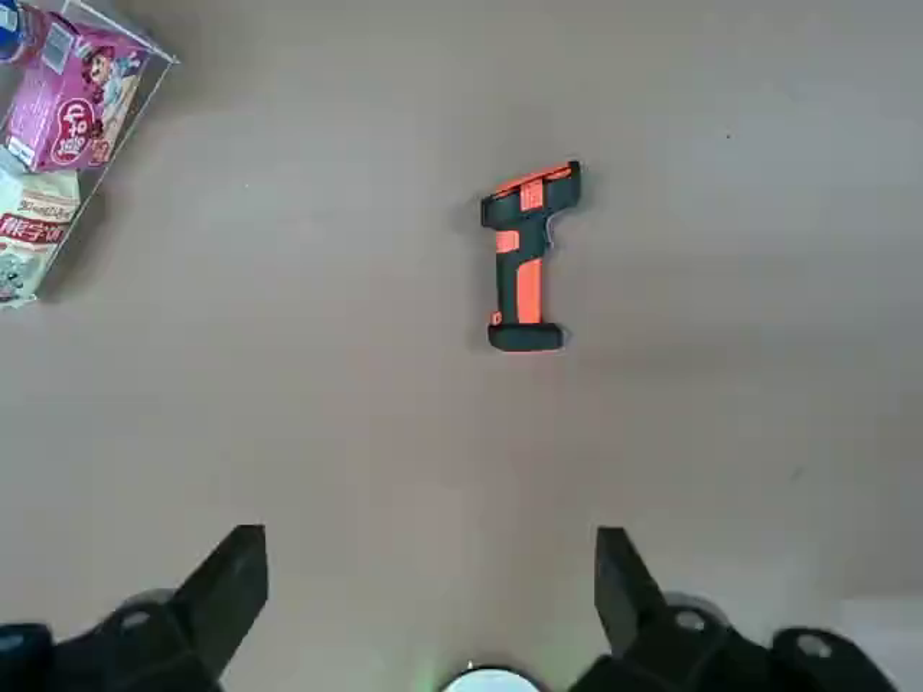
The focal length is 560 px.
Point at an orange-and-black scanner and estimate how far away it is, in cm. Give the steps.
Location: (521, 208)
Edge pixels: (531, 175), (531, 351)
Span in pixels = 351 − 175 = 176 px
True span ≈ 17.9 cm
Distance from the camera = focal length × true span / span in pixels = 560 × 17.9 / 176 = 57.0 cm
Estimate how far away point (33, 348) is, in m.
0.641
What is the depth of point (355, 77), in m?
0.568
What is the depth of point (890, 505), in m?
0.656
